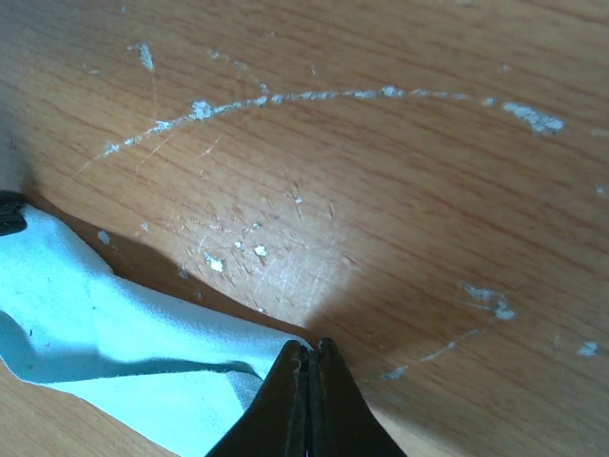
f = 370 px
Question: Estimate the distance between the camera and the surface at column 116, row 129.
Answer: 104 mm

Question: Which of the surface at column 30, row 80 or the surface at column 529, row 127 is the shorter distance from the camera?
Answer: the surface at column 529, row 127

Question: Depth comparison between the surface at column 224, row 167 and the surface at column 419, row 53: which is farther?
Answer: the surface at column 224, row 167

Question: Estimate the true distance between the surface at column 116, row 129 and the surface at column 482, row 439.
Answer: 123 mm

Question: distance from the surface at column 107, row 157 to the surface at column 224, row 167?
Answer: 40 mm

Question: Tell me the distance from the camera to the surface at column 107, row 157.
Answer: 108 mm

